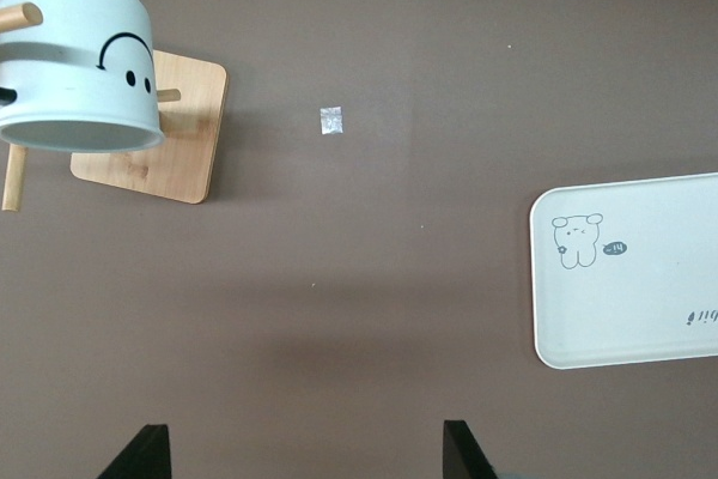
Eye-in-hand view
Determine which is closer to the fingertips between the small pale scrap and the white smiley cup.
The white smiley cup.
